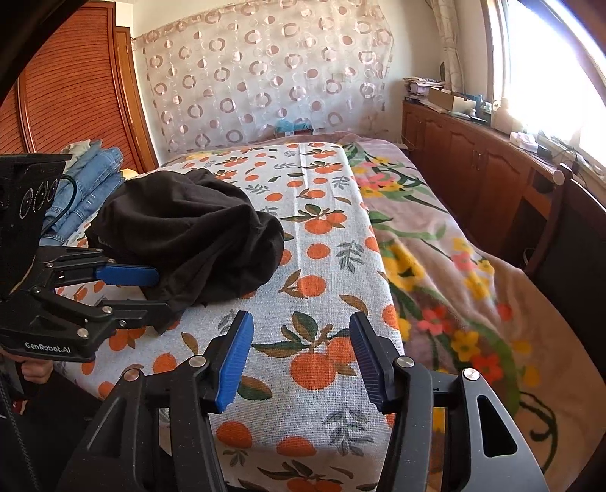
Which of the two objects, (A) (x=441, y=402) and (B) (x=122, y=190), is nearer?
(A) (x=441, y=402)

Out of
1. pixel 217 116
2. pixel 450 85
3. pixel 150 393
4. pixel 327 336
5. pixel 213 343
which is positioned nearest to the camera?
pixel 150 393

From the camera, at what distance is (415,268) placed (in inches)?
20.15

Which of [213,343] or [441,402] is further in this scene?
[213,343]

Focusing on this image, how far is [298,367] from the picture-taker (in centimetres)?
13.0

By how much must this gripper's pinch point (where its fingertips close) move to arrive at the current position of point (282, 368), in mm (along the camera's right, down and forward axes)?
(-12, 31, 1)

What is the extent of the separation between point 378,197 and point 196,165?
0.607m

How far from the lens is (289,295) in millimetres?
170

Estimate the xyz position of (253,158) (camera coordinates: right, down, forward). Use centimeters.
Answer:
(-8.8, -18.5, 39.8)

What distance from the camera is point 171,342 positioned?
0.146 meters

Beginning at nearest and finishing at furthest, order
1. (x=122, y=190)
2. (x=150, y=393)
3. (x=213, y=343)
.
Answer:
(x=150, y=393) → (x=213, y=343) → (x=122, y=190)

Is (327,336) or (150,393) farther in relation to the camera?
(327,336)

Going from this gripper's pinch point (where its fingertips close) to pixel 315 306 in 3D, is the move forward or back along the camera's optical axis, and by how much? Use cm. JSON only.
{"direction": "forward", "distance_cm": 3.3}

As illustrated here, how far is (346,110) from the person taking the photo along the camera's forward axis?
5.791 feet

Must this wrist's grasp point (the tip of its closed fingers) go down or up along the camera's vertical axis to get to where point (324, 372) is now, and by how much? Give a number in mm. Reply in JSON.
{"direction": "down", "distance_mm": 31}

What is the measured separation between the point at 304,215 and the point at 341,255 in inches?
2.82

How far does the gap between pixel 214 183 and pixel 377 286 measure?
199 millimetres

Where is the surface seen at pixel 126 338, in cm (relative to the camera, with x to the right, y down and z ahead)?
(-14.7, 6.8, 14.7)

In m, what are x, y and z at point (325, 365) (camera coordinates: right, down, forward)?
(0.015, 0.065, 0.129)

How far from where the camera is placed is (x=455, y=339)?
0.371 meters

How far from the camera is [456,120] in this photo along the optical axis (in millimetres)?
1032

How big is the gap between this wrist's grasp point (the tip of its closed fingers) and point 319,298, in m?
0.039

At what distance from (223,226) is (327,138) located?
1.334 metres

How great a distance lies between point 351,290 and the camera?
0.552 ft

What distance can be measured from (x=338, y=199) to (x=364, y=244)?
83mm

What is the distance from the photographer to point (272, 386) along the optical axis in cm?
12.1

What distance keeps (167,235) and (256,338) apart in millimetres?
116
